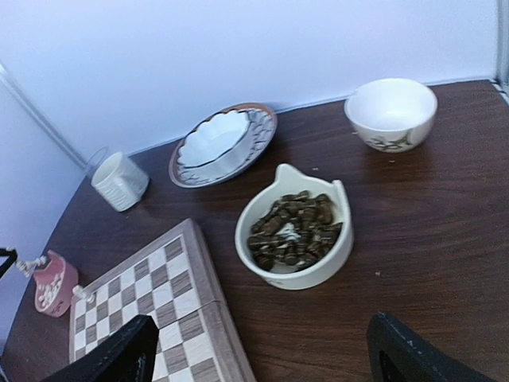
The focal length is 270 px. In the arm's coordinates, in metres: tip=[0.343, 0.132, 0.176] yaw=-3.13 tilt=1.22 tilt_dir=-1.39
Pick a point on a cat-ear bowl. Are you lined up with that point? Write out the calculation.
Cat-ear bowl: at (297, 237)
Going straight down, the gripper lands at: (340, 365)
Offset right in the image ≈ -0.023 m
Offset up in the image ≈ 0.140 m
Image right, in the arm's axes = (cos(yaw), sin(yaw)) = (cos(-3.13), sin(-3.13)) = (-1.000, -0.012)
Image up, in the arm's axes = (-sin(yaw), cos(yaw)) = (0.012, -1.000)
Move = offset right × image right + offset up × image up = -0.023 × (-1.000, -0.012) + 0.140 × (0.012, -1.000) = (0.025, -0.140) m
Target = tip + move = (0.343, 0.132) + (0.025, -0.140) = (0.368, -0.008) m
Distance to move = √(0.025² + (-0.140)²) = 0.142 m
Lined up (within 0.02 m)? 0.142 ≥ 0.02, so no
